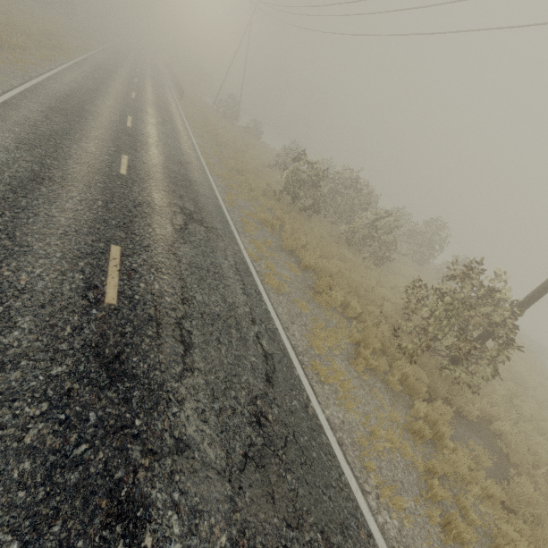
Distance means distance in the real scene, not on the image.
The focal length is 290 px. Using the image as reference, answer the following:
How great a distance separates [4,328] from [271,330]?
4.53m

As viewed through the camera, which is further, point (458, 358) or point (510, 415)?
point (510, 415)

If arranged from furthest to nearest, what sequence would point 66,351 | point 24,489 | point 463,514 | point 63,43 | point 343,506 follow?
point 63,43 > point 463,514 > point 343,506 > point 66,351 > point 24,489

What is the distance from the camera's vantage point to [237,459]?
3.88 metres

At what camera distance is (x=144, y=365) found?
4267 mm

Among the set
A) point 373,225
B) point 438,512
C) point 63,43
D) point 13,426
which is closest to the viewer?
point 13,426

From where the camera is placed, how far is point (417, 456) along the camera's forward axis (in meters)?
5.97

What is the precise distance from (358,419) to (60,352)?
5.44 m

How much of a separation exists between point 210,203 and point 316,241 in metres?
5.17

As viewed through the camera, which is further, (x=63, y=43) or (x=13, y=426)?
(x=63, y=43)

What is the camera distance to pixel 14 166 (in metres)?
6.63

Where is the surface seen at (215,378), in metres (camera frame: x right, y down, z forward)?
(-0.96, 1.73, 4.72)

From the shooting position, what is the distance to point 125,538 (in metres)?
2.75

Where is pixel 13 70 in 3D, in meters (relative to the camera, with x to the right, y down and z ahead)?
(-11.23, -8.80, 12.41)

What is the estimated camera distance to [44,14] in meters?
27.3

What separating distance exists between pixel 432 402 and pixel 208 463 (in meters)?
7.27

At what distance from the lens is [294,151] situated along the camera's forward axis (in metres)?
23.0

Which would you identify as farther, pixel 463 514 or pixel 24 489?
pixel 463 514

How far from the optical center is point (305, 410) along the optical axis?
522 centimetres

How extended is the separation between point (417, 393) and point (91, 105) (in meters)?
17.2

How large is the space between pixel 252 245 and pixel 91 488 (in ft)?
26.4

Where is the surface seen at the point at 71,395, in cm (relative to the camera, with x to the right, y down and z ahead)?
(-246, 148, 349)

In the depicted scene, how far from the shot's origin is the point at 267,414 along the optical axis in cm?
471
